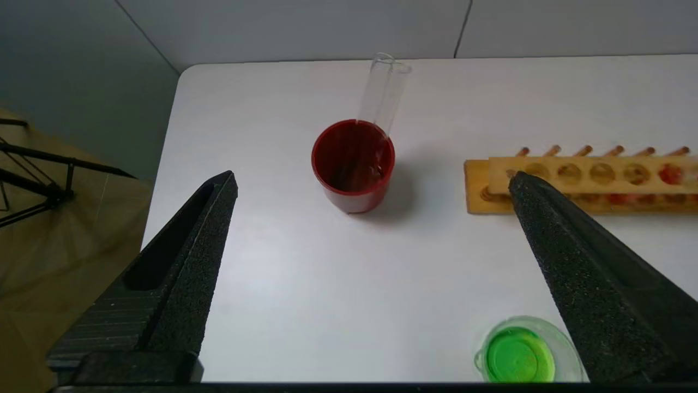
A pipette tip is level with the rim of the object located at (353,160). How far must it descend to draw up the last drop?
90mm.

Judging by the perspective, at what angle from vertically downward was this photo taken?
19 degrees.

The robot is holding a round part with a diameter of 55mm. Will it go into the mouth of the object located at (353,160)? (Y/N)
Y.

